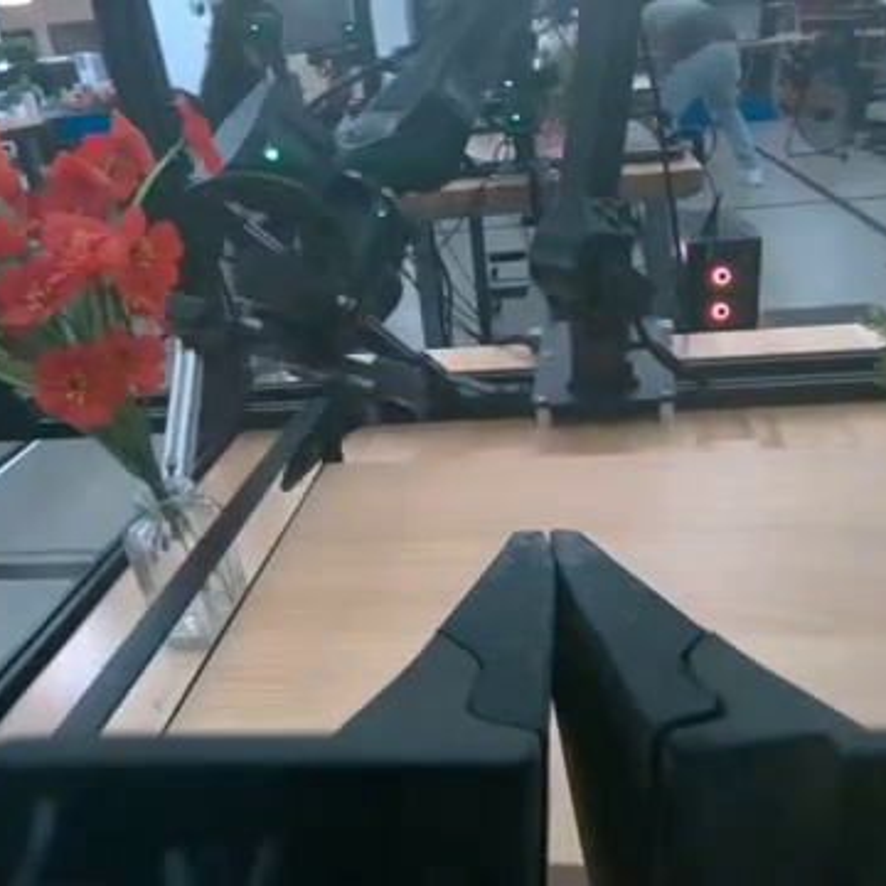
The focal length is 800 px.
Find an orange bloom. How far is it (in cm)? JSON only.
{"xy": [82, 392], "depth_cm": 34.0}
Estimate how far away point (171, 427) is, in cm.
70.0
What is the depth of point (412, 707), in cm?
6.1
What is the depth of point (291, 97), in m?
0.503
